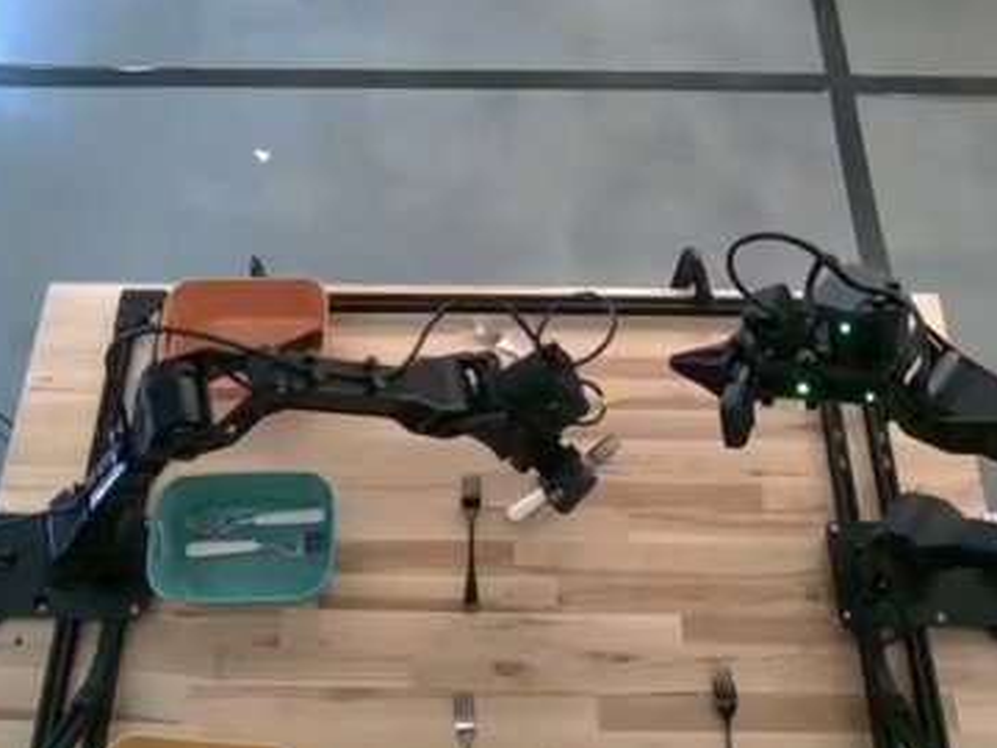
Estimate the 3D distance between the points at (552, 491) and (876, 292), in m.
0.376
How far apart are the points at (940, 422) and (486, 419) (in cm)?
40.0
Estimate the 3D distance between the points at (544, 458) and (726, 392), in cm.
24.6
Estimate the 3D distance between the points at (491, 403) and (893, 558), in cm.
44.8
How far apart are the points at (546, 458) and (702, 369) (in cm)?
20.0
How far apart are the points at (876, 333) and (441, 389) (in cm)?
38.6
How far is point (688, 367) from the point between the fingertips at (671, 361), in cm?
2.4
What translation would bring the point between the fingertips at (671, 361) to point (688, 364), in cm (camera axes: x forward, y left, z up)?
-2.2, -1.2, -0.5
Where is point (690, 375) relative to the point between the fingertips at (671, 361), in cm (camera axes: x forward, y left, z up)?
-1.4, -1.6, -1.5
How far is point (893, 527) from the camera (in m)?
0.908
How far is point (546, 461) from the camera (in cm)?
97.6
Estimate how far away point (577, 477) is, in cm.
93.5
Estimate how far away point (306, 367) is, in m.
0.776
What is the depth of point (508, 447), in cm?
95.0
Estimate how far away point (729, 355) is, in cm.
84.0
